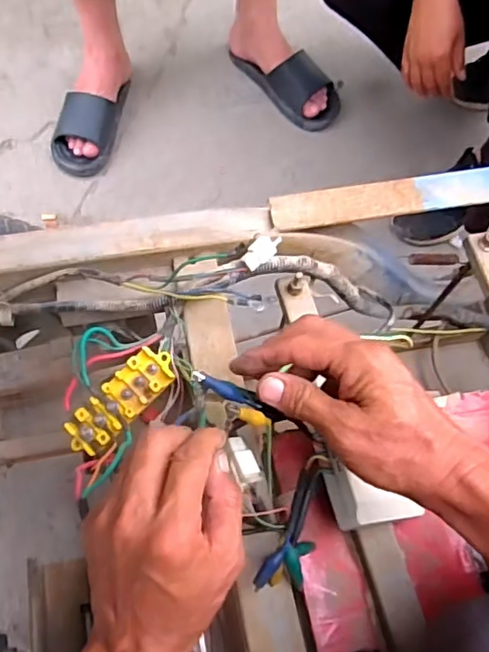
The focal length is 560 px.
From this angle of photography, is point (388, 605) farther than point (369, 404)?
Yes

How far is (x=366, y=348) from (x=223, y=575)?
15.6 cm

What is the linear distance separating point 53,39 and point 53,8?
0.294 feet

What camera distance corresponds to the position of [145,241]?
499 mm

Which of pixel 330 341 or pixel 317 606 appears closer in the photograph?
pixel 330 341

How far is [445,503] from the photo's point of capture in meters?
0.314

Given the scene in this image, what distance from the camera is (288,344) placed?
0.357m

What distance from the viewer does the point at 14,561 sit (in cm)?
83.7

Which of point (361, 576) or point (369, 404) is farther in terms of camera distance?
point (361, 576)

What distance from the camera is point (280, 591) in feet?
1.299

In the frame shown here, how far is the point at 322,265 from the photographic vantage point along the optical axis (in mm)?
563

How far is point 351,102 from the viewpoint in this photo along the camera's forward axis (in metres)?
1.163

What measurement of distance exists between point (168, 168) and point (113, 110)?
0.155 m

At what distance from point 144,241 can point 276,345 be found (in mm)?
196

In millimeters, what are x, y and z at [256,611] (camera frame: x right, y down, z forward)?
(8, 202, 388)

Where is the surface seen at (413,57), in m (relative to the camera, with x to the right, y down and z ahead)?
(0.249, -0.399, 0.879)

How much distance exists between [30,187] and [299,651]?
93.5cm

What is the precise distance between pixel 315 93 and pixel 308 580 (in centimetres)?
95.4

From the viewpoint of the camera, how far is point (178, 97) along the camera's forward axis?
114.7 centimetres

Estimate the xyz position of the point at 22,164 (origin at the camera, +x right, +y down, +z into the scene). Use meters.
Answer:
(-0.430, -0.309, 1.073)

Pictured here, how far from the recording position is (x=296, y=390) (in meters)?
0.354
